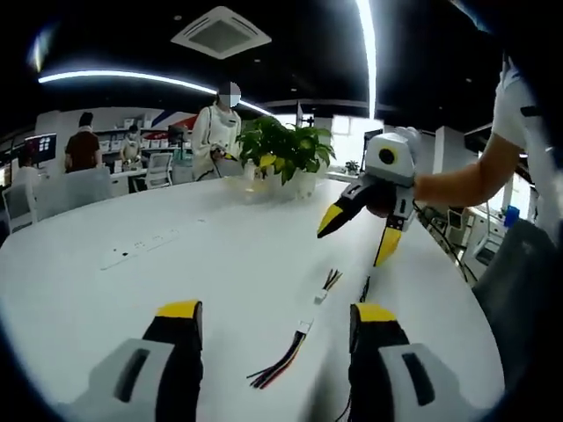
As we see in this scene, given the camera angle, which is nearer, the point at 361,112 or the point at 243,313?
the point at 243,313

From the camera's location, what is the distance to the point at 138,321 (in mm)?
126

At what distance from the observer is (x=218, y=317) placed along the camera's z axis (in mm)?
162

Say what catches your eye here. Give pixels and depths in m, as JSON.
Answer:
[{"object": "potted plant", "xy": [282, 150], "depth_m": 0.587}, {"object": "small white connector", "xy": [305, 325], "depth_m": 0.163}, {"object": "multicoloured lead", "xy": [280, 364], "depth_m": 0.118}, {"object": "white table", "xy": [132, 291], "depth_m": 0.163}]

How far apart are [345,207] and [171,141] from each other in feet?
15.06

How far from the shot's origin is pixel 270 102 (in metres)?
4.99

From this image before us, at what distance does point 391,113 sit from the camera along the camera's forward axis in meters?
3.89

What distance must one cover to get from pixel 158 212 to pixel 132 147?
4.31 meters

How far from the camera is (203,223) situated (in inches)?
15.93

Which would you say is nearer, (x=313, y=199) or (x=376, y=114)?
(x=313, y=199)

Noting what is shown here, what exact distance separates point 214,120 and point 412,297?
158.4 cm

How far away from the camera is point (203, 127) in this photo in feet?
4.12

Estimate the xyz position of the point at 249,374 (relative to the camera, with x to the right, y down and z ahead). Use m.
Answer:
(-0.024, 0.123, 0.105)

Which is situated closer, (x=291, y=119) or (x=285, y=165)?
(x=285, y=165)

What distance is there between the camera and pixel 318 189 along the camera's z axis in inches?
41.20

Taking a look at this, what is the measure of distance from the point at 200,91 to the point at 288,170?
16.761ft

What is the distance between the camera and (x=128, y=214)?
0.41 metres

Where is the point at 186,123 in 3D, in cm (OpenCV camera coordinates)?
(-314.6, -314.5, 505.7)
